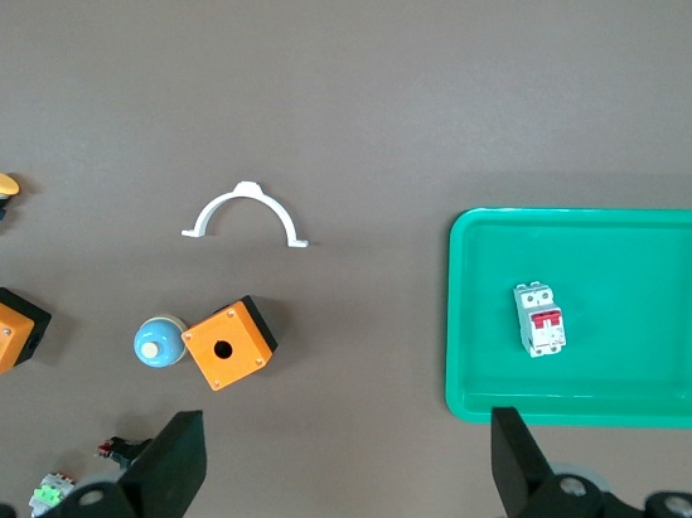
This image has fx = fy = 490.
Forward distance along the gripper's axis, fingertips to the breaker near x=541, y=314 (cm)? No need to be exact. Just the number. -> 36
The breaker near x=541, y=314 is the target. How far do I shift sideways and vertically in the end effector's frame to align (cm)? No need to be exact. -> 19 right and 6 down
